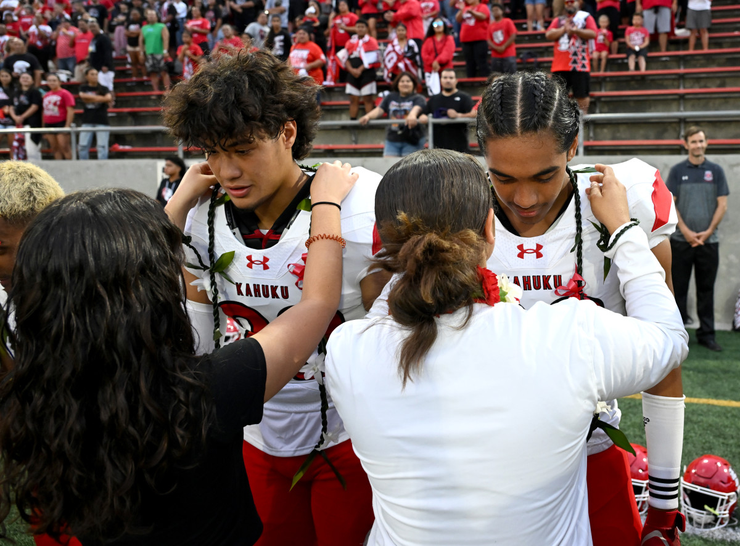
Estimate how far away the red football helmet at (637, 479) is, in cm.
329.1
